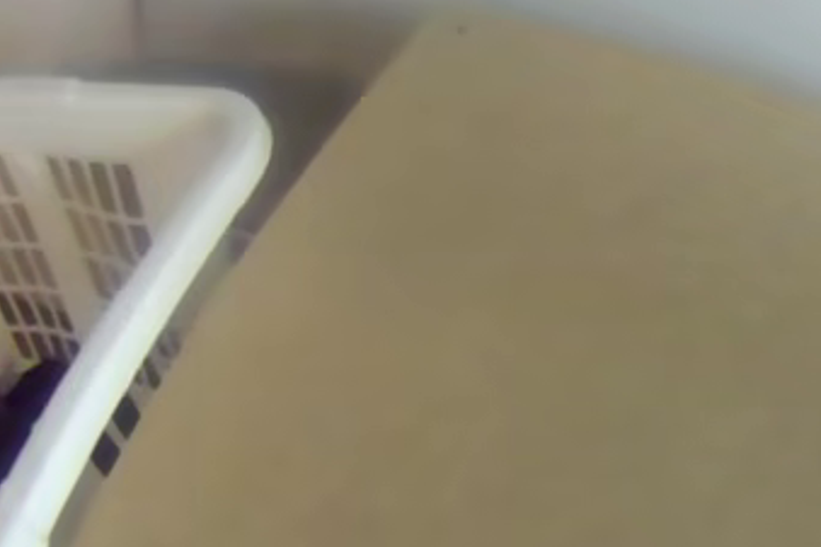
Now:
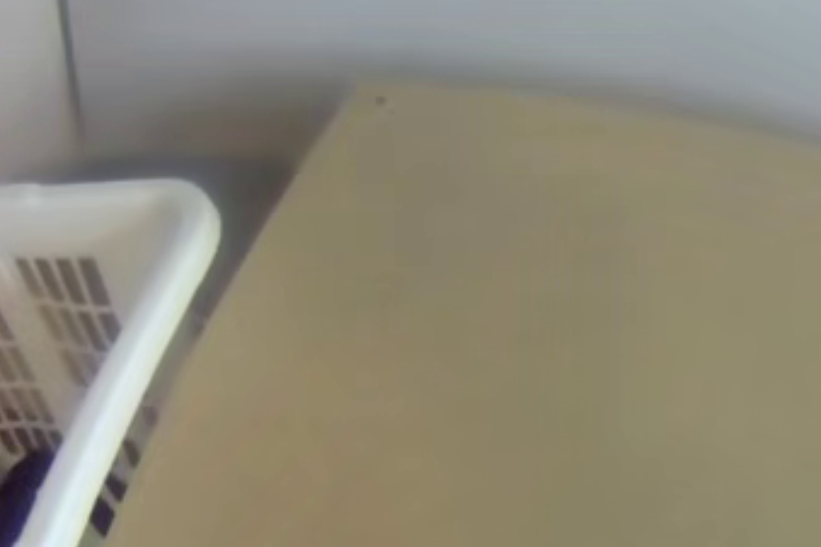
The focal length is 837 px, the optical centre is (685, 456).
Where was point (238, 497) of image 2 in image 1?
[257, 453]
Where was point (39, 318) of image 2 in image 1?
[67, 222]
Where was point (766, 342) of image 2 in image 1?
out of view
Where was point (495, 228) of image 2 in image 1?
[572, 184]
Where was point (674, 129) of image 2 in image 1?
[773, 101]
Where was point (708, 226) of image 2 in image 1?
[802, 211]
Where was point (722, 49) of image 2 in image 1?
out of view
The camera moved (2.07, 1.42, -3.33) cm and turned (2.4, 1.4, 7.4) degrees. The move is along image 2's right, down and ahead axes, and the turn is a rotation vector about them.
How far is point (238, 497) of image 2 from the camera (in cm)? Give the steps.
Same point in image 1: (257, 453)
Lens distortion: too large to triangulate
Estimated depth ≈ 30.1 cm
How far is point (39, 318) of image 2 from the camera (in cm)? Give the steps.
Same point in image 1: (67, 222)
Lens distortion: too large to triangulate
Estimated depth ≈ 41.6 cm
